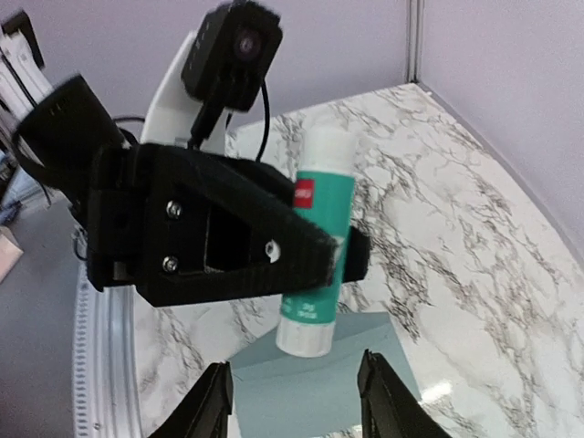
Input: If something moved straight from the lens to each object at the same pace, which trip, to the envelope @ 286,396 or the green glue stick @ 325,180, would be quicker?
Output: the green glue stick
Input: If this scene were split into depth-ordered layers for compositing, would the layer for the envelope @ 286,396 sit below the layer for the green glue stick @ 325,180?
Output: yes
